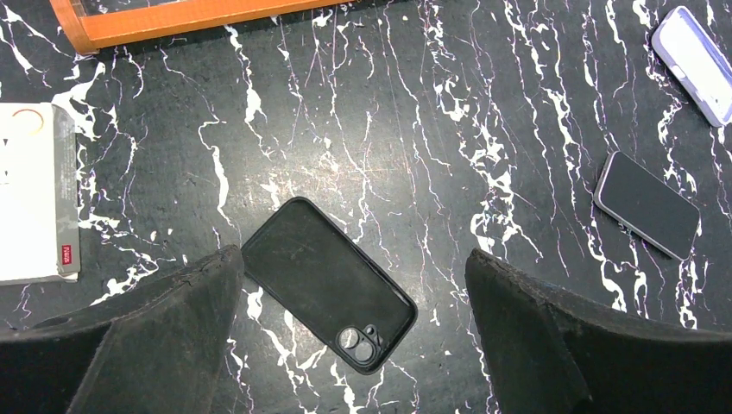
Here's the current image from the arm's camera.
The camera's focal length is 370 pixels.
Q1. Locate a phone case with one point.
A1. (328, 281)

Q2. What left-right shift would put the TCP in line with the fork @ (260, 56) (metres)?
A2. no fork in view

